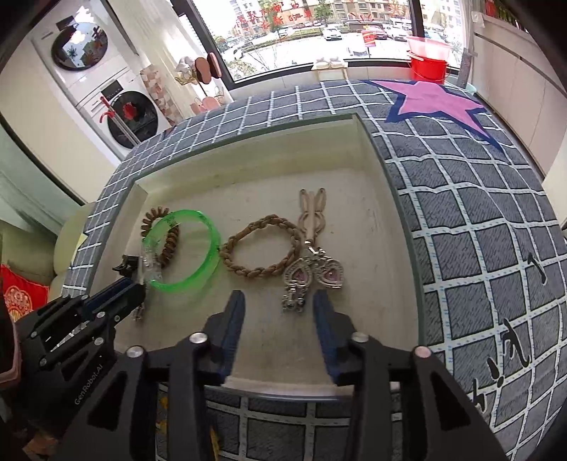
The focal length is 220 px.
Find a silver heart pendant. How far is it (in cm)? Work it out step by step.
Location: (329, 274)
Edges: (329, 258), (329, 287)
Size in the image = 287 - 258 = 29 px
Real size ~ 1.8 cm
Depth = focal length * real size / size in the image = 220 * 1.8 / 29 = 13.7 cm
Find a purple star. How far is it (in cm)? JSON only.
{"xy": [420, 98], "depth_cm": 20.8}
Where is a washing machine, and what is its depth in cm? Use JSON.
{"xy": [124, 92], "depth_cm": 100.9}
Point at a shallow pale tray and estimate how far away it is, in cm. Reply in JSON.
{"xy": [251, 178], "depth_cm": 20.5}
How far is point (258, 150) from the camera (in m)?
0.202
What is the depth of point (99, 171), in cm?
78.2
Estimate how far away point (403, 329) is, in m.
0.101
